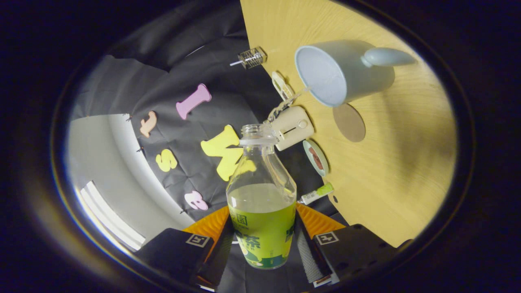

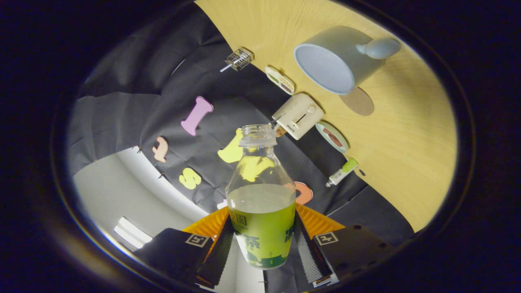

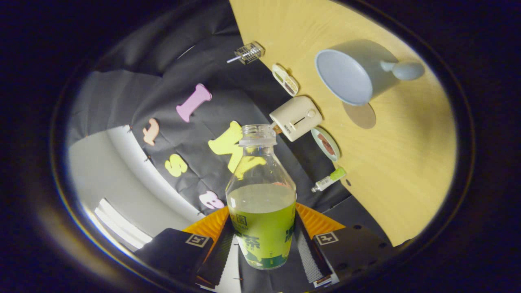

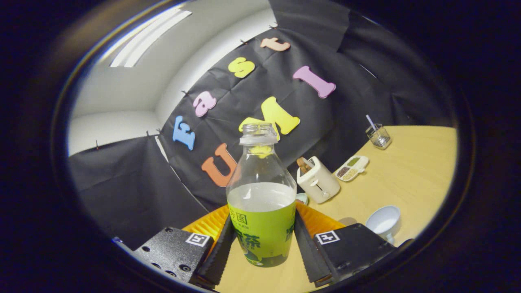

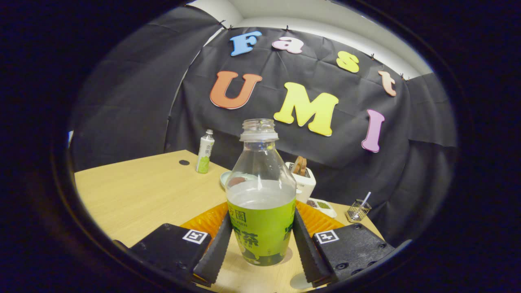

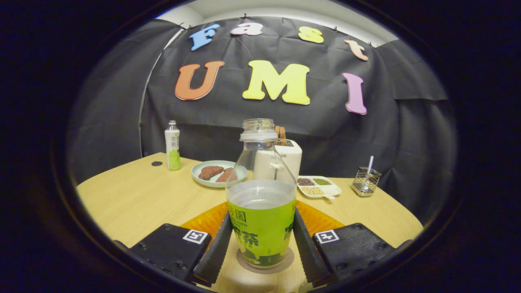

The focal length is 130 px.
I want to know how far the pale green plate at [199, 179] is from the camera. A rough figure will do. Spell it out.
fourteen inches
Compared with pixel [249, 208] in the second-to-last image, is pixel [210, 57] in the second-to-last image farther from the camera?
yes
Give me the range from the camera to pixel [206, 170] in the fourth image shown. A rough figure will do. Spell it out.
thirty-eight inches
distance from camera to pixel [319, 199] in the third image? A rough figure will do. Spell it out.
thirty-seven inches
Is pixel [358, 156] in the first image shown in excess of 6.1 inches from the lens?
yes
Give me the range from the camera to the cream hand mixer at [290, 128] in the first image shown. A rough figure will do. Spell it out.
seventeen inches
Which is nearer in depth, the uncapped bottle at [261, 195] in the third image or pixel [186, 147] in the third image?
the uncapped bottle at [261, 195] in the third image
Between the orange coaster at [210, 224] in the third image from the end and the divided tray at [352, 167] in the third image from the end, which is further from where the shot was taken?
the divided tray
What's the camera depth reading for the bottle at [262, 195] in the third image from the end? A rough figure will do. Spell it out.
four inches
